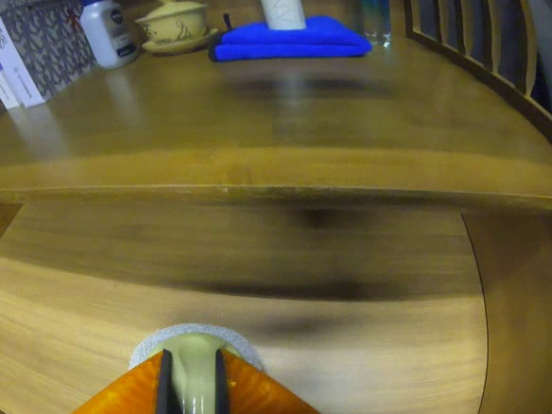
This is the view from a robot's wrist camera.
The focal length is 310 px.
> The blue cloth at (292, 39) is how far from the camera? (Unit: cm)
about 23.5 centimeters
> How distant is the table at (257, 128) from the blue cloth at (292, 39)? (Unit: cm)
about 15.3 centimeters
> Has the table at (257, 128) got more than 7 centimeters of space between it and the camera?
yes
